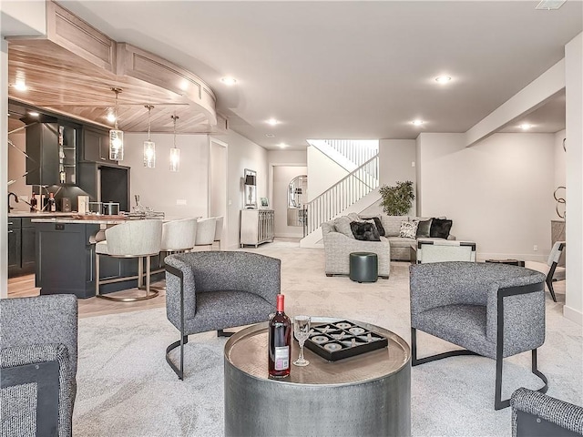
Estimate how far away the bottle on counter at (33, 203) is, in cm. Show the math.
Edge pixels: (33, 193), (33, 211)
Physical span ≈ 31.6 cm
Span in the image = 211 − 193 = 18 px
Focal length ≈ 400 px
Distance = focal length × physical span / span in the image = 400 × 31.6 / 18 = 702.2 cm
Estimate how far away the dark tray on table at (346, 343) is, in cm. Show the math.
Edge pixels: (306, 347), (381, 335)
Physical span ≈ 36.1 cm
Span in the image = √((381 − 306)² + (347 − 335)²) = 76 px
Distance = focal length × physical span / span in the image = 400 × 36.1 / 76 = 190.0 cm
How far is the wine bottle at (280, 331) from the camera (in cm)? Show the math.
Edge pixels: (281, 293), (278, 379)
Physical span ≈ 33.8 cm
Span in the image = √((281 − 278)² + (379 − 293)²) = 86 px
Distance = focal length × physical span / span in the image = 400 × 33.8 / 86 = 157.2 cm
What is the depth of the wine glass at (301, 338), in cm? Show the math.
Edge pixels: (302, 315), (302, 366)
Physical span ≈ 22.6 cm
Span in the image = 366 − 315 = 51 px
Distance = focal length × physical span / span in the image = 400 × 22.6 / 51 = 177.3 cm
